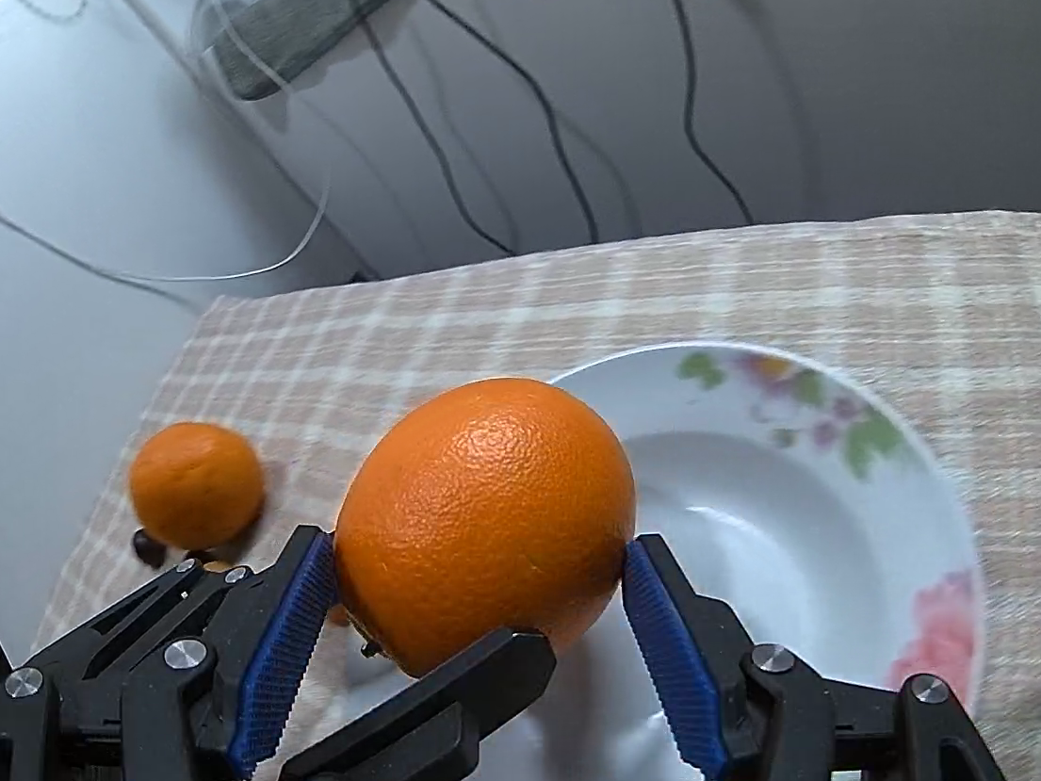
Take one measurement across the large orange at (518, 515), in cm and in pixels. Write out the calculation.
Real size ≈ 6.5 cm
Edge pixels: (335, 549), (634, 495)
Size in the image = sqrt((634 - 335)^2 + (549 - 495)^2) = 304 px
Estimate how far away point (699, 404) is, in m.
0.169
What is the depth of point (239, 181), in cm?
54.7
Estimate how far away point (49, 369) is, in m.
0.398
